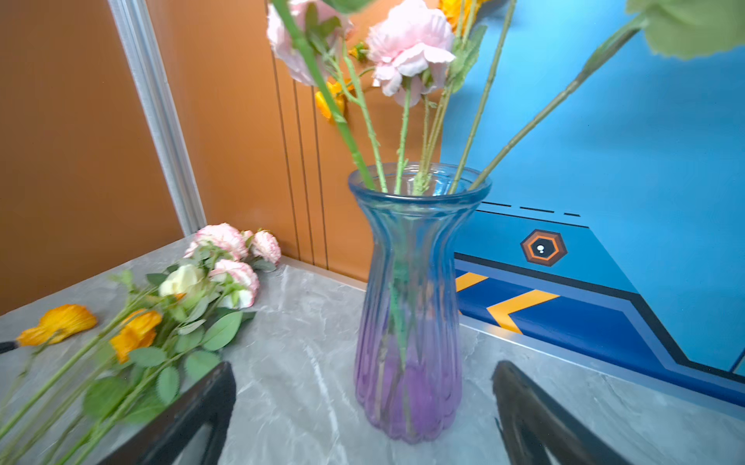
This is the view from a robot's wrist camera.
[request] how much further does the gripper need to advance to be level with the vase at x=407, y=364
Answer in millimetres.
[reply] 84
[request] The vase at x=407, y=364 is on the left or the right of the end effector?
[reply] right
